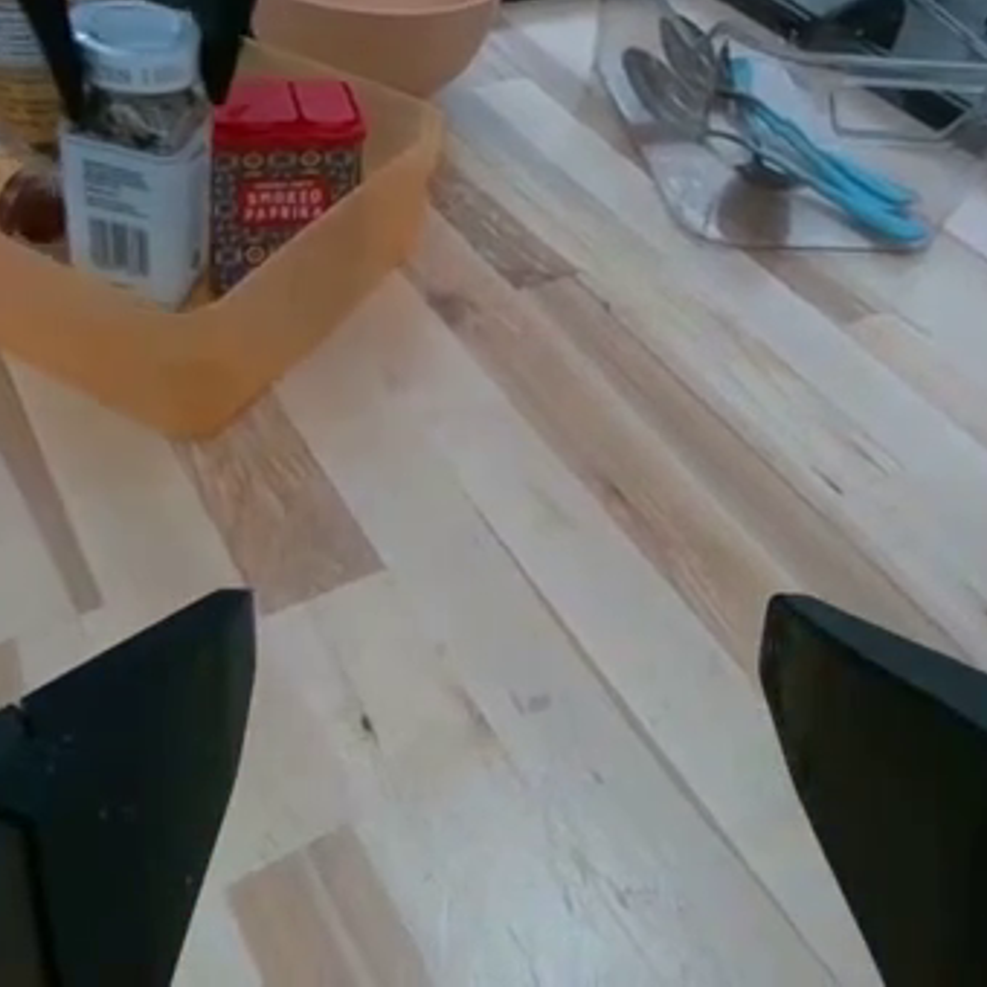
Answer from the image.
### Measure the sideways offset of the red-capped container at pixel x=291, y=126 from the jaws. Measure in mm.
63 mm to the left.

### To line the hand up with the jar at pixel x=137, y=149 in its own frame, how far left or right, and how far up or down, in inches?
4.3 in to the left, 1.8 in up.

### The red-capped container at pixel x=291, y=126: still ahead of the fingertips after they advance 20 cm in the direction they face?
Yes.

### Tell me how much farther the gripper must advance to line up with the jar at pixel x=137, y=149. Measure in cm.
24.2 cm.

